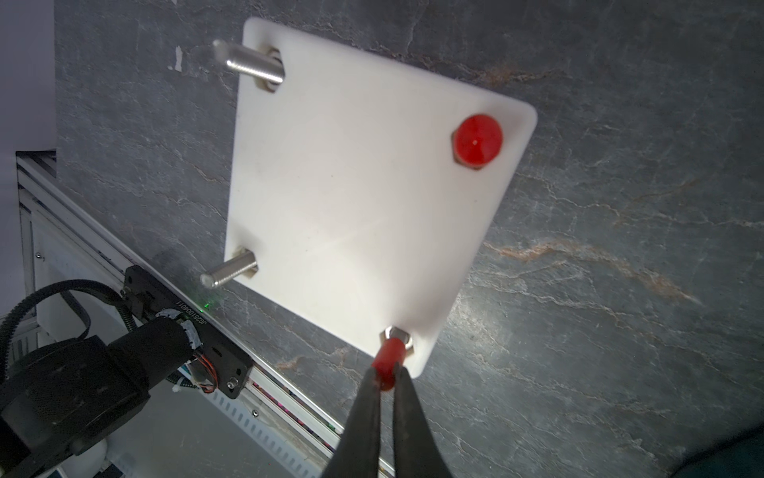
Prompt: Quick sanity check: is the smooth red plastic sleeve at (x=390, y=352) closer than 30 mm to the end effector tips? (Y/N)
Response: Y

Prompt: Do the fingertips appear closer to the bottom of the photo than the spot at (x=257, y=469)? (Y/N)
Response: N

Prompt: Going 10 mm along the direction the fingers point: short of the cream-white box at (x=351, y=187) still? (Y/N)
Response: Y

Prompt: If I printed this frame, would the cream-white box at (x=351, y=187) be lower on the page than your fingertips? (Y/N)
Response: N

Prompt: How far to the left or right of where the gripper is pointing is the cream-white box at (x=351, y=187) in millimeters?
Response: left by 13 mm

